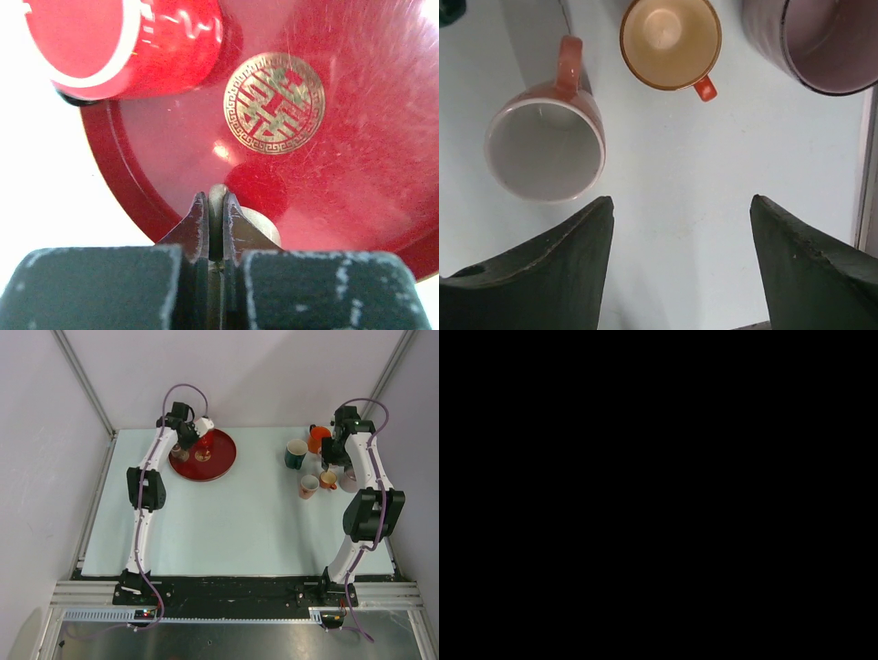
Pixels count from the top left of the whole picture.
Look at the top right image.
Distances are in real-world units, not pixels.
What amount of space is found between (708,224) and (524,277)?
305mm

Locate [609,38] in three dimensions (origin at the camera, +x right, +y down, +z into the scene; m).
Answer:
(-0.037, -0.095, 0.270)

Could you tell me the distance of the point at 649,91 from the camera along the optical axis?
292 mm

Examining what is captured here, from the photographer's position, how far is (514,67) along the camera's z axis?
0.896ft

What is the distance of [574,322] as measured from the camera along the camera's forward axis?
0.099 meters

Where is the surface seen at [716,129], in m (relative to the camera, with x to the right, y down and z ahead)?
(0.052, -0.032, 0.314)

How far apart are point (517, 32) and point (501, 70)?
0.103ft

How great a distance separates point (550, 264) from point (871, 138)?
35.7 cm

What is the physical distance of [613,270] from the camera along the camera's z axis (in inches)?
14.90

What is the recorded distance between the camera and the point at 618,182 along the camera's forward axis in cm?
32.9

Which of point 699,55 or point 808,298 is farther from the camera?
point 699,55

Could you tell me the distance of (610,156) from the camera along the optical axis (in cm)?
31.6

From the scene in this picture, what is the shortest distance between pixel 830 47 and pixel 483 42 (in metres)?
0.259

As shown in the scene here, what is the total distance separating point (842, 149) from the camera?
33.7 cm

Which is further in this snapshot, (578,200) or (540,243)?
(578,200)

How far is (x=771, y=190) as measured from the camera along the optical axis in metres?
0.352

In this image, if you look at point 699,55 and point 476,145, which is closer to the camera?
point 699,55
